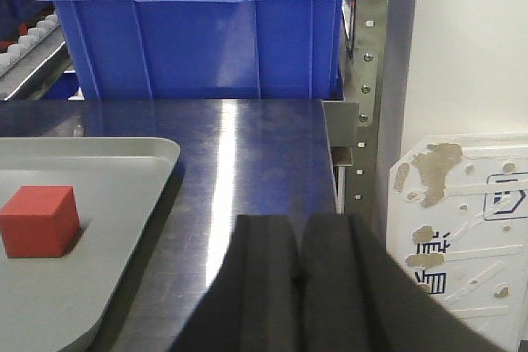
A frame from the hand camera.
<question>If this photo were printed and then turned round through a half circle, which side would the red block at pixel (39,219) be on, right or left?</question>
<answer>right</answer>
<question>Suppose someone nudged the red block at pixel (39,219) closer to the gripper. In the camera's view, would it shift left or right?</question>
<answer>right</answer>
